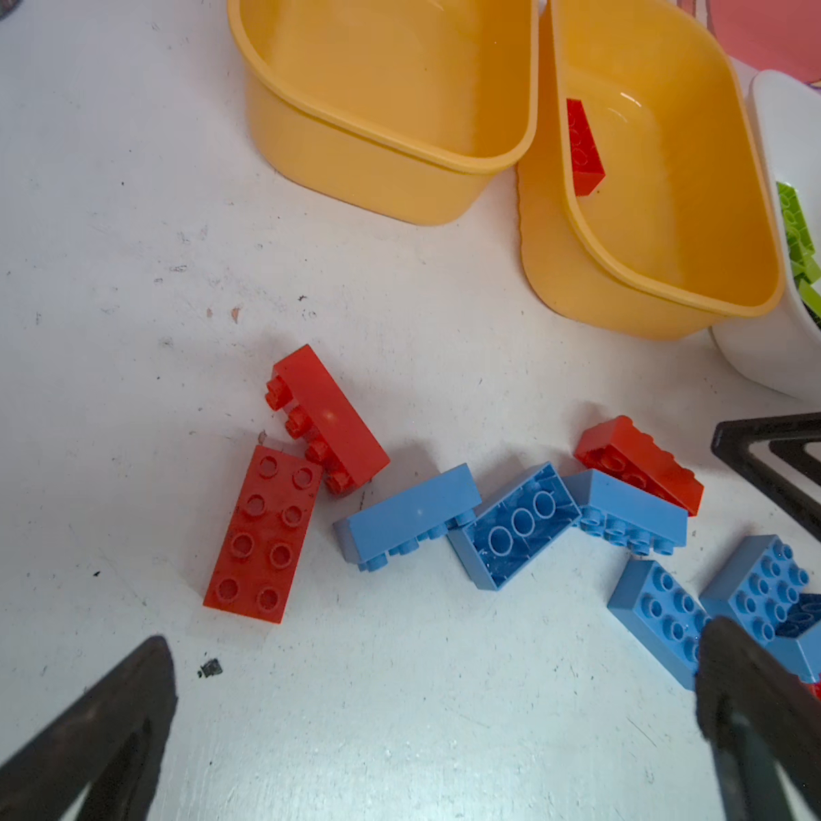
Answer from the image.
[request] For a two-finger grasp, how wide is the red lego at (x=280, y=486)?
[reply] 31 mm.
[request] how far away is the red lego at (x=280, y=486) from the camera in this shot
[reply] 202 mm.
